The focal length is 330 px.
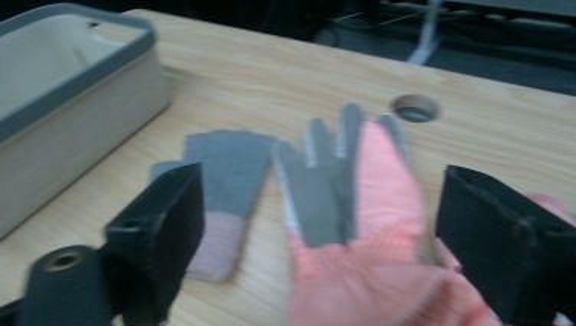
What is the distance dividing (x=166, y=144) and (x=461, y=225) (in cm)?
31.1

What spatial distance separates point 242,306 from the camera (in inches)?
8.69

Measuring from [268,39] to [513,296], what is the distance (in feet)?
1.568

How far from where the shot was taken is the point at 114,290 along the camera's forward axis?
6.3cm

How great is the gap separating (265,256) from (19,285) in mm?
185

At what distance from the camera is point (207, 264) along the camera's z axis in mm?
232

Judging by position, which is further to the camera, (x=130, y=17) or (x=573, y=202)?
(x=130, y=17)

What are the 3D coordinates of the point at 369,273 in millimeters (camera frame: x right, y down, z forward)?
(45, 61, 183)

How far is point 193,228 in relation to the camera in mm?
84

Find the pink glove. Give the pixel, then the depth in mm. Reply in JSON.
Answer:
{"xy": [362, 239], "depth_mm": 208}

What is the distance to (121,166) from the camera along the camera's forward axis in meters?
0.325

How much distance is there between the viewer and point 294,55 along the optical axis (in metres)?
0.449

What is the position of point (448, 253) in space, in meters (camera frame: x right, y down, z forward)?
(0.111, 0.063, 0.229)

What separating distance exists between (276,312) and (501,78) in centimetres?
154.4

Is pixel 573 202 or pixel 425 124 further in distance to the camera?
pixel 425 124

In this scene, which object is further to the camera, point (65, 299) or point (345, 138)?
point (345, 138)

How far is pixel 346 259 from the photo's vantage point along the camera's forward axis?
7.77 inches

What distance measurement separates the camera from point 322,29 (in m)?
1.804
